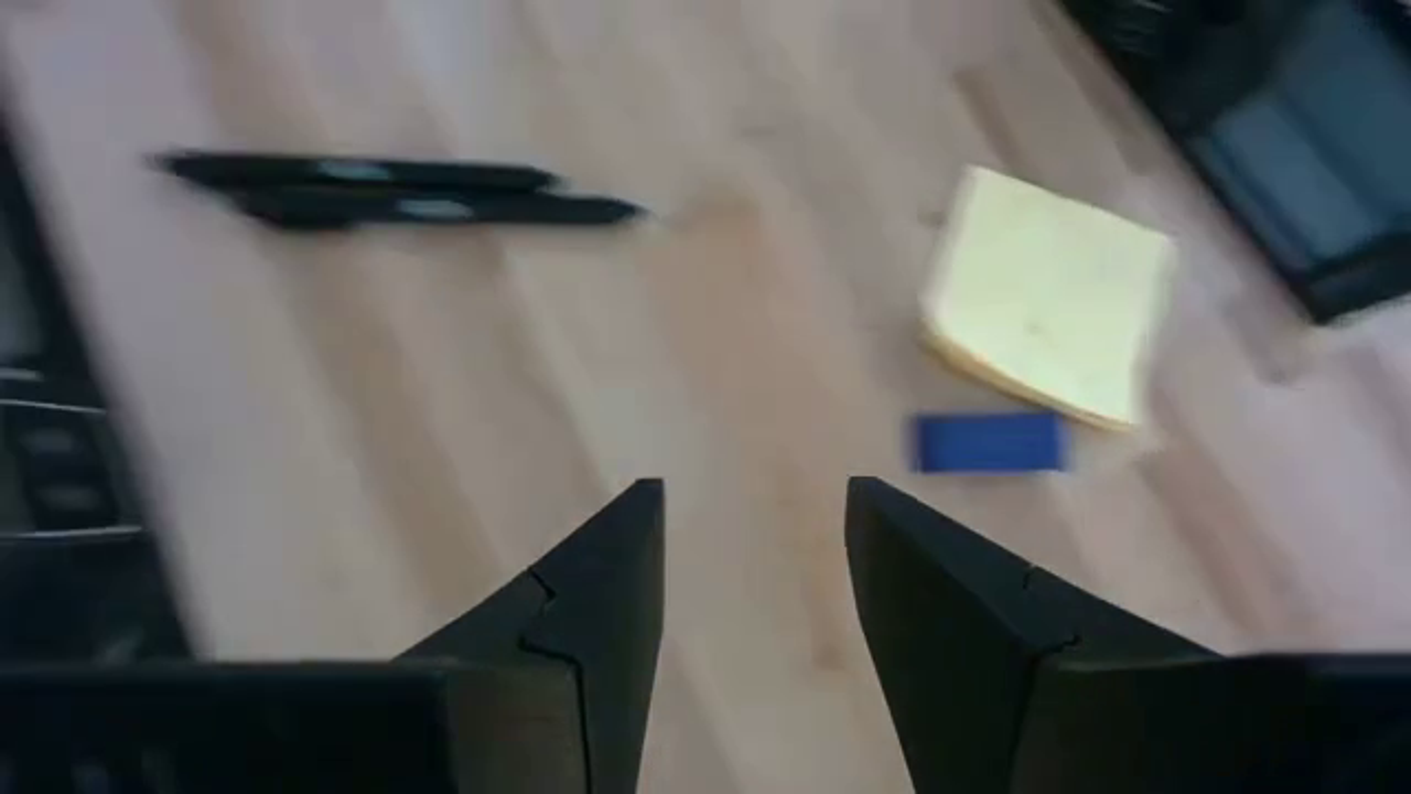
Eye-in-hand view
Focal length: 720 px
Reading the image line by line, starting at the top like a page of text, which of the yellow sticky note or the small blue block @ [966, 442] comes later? the small blue block
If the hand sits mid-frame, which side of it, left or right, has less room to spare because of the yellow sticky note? right
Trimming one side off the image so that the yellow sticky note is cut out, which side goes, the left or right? right
